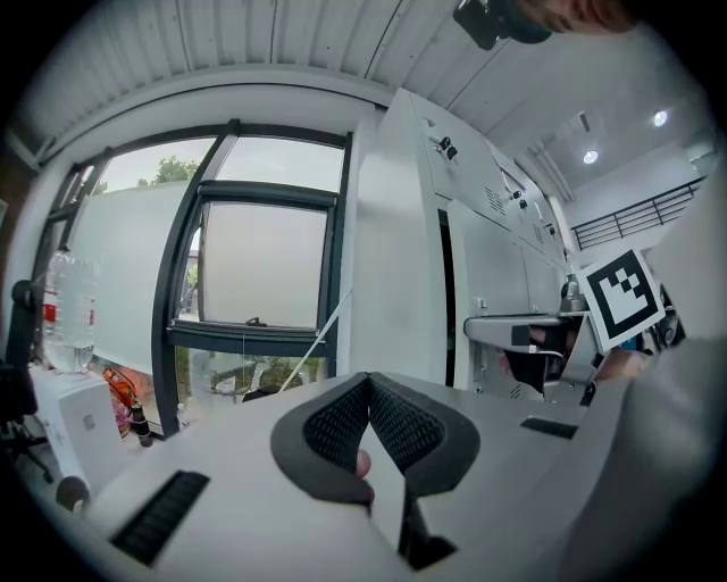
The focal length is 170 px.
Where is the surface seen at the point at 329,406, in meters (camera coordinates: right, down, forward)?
(-0.016, 0.054, 0.071)

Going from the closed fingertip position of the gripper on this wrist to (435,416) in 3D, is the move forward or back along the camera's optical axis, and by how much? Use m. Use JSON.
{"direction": "back", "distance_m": 0.051}

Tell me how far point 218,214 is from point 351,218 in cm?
83.5

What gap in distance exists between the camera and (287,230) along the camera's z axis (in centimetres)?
93.7

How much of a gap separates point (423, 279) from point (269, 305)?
3.026 ft

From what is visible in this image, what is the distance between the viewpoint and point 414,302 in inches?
9.55

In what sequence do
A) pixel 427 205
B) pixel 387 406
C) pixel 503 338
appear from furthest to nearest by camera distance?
pixel 427 205, pixel 503 338, pixel 387 406

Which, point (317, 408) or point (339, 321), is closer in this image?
point (317, 408)

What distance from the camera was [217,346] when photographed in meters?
0.662

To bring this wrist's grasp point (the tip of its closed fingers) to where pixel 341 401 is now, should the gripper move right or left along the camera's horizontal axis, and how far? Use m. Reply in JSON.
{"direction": "left", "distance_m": 0.019}

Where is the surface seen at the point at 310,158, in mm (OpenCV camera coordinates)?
(-380, -936, 1009)

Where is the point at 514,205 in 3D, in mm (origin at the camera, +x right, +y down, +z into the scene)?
(428, -245, 368)

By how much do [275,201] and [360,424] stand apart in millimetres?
1134

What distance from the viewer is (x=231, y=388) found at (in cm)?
81.1

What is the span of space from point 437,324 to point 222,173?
1.436 meters

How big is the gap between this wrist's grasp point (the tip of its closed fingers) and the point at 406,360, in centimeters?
15.5

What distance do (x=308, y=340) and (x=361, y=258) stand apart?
503mm

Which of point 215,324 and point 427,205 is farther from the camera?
point 215,324

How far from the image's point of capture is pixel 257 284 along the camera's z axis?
2.904 ft

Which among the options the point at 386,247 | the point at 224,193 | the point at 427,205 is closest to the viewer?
the point at 427,205

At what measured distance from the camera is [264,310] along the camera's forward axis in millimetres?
894

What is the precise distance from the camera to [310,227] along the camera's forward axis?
973mm

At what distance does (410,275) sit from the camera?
0.257 meters

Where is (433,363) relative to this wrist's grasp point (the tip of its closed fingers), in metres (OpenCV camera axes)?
(0.079, 0.038, 0.088)

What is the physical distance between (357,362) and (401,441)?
1.425ft

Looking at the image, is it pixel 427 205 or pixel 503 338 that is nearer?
pixel 503 338

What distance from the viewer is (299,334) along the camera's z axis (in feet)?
2.664
